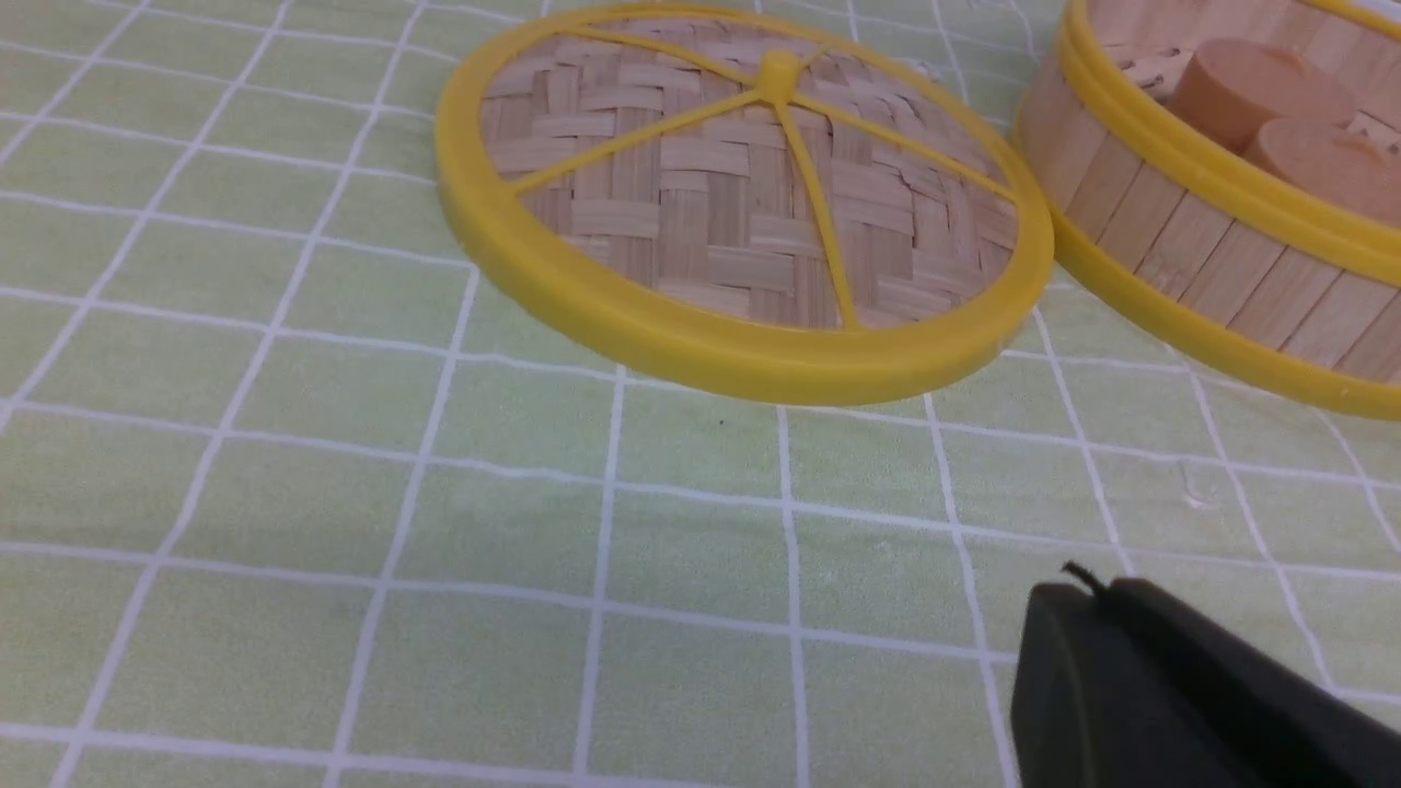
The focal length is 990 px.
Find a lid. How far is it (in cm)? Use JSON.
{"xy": [743, 197], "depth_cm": 31.0}
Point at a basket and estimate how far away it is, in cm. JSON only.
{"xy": [1192, 247], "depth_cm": 33.3}
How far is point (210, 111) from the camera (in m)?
0.332
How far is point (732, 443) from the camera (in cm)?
27.5
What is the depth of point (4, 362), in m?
0.244
